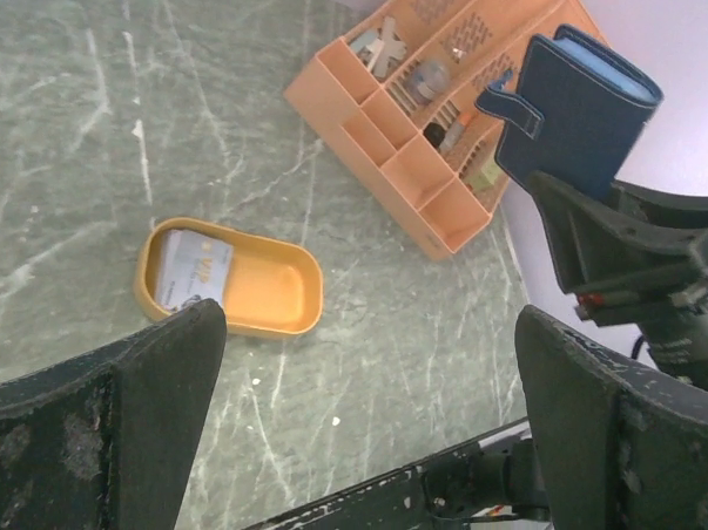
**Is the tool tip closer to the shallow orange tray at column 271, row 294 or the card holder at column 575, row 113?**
The card holder

